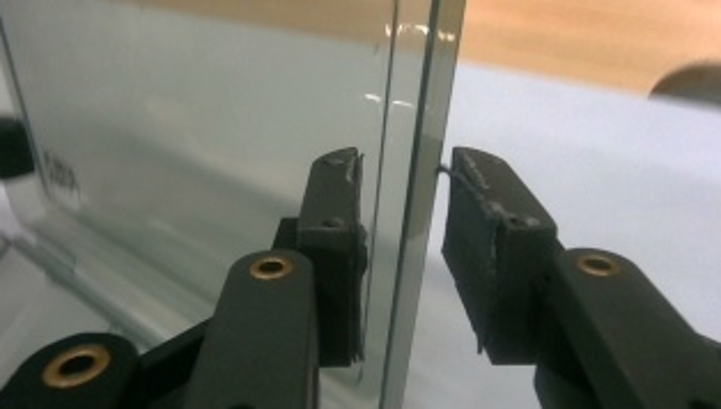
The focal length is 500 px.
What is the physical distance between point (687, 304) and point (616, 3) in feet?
0.540

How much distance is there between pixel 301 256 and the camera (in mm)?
75

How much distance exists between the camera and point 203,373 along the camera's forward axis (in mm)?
52

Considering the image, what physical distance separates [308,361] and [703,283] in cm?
15.6

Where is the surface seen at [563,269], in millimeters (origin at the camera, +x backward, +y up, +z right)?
(-71, -9, 29)

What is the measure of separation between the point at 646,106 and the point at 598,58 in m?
0.055

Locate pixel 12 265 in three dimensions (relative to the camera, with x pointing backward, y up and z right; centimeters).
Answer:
(-22.8, -2.8, -15.8)

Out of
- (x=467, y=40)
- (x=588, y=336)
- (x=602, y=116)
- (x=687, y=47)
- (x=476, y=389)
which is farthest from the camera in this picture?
(x=467, y=40)

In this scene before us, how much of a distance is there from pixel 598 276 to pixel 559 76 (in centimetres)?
19.7

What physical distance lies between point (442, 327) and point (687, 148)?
0.368ft

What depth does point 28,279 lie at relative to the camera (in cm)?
22.6

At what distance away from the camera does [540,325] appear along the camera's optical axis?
7.7 cm

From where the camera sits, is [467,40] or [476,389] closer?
[476,389]

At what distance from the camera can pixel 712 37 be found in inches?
8.75

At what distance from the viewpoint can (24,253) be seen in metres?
0.230

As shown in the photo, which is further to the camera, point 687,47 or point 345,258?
point 687,47

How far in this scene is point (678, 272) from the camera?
0.533 ft

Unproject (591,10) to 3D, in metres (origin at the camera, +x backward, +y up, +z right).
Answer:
(-0.252, 0.100, 0.119)

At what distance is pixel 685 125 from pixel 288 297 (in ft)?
0.602

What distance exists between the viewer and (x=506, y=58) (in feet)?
0.844

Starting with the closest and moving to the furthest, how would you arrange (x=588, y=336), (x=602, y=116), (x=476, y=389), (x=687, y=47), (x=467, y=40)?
(x=588, y=336) < (x=476, y=389) < (x=602, y=116) < (x=687, y=47) < (x=467, y=40)

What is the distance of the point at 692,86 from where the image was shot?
0.706 ft

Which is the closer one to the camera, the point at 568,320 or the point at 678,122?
the point at 568,320
